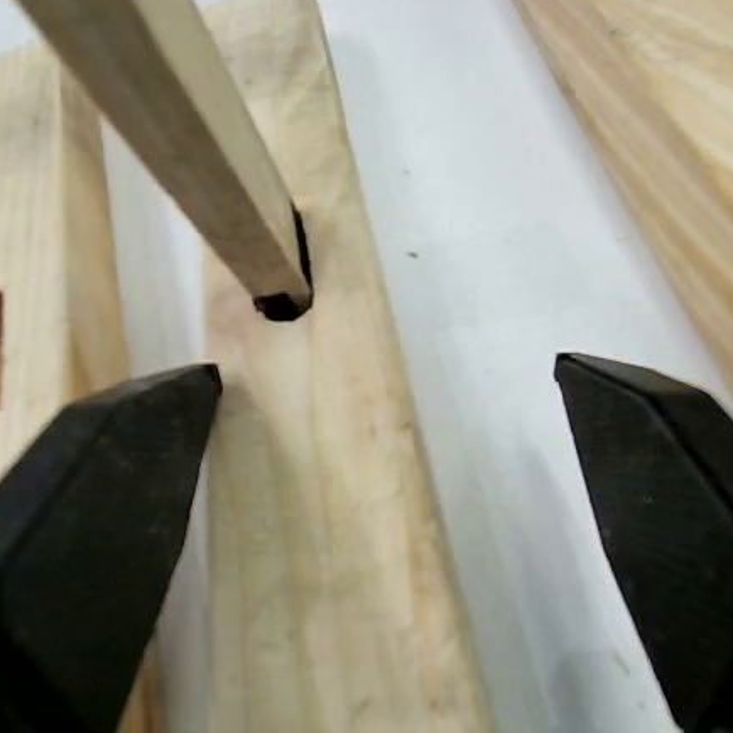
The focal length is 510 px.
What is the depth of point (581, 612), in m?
0.09
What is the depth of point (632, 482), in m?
0.07
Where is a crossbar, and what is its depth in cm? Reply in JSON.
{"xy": [141, 85], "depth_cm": 5.7}
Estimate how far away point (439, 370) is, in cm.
12.1
